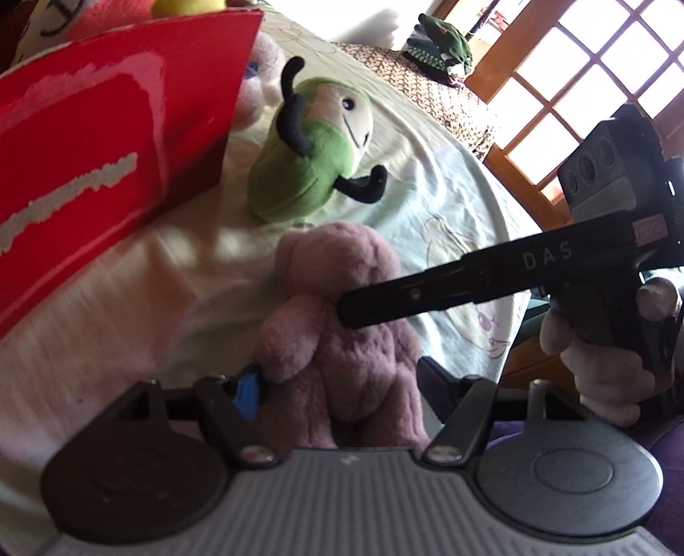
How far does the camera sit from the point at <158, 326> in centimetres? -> 14.8 cm
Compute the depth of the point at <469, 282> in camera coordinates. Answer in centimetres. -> 11.6 cm
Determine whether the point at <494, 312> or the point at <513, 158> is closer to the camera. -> the point at <494, 312>
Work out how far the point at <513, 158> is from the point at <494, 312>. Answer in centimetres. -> 137.2 cm
